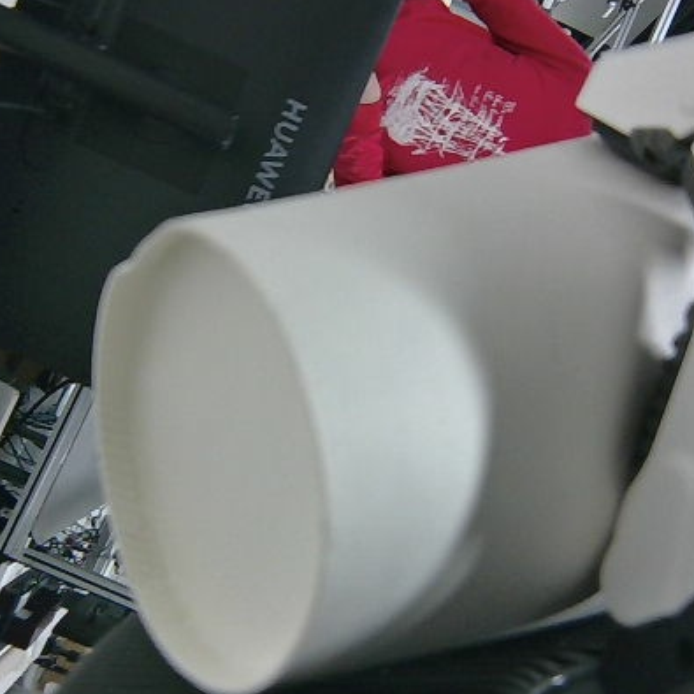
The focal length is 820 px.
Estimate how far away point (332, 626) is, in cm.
9.7
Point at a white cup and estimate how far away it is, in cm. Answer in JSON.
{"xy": [375, 390], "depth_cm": 9.3}
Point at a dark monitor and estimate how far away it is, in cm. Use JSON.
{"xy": [262, 13], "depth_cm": 72.1}
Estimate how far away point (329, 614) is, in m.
0.096
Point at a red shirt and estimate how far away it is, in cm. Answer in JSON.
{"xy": [468, 92], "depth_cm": 152.2}
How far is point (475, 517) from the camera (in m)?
0.100
